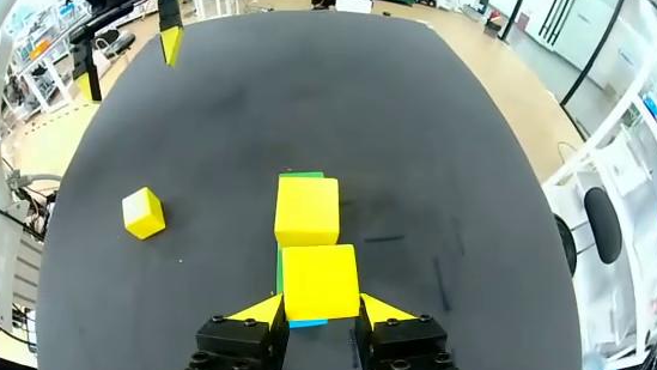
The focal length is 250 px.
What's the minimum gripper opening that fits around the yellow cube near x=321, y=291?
1.2in.
